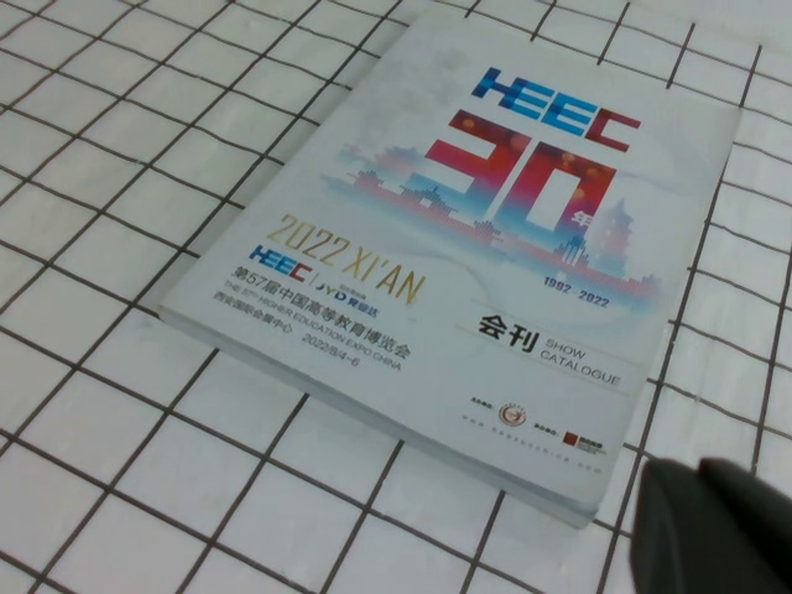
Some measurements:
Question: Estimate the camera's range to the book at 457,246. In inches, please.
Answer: Around 15.4 inches.

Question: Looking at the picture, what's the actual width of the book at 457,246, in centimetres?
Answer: Approximately 21.8 centimetres.

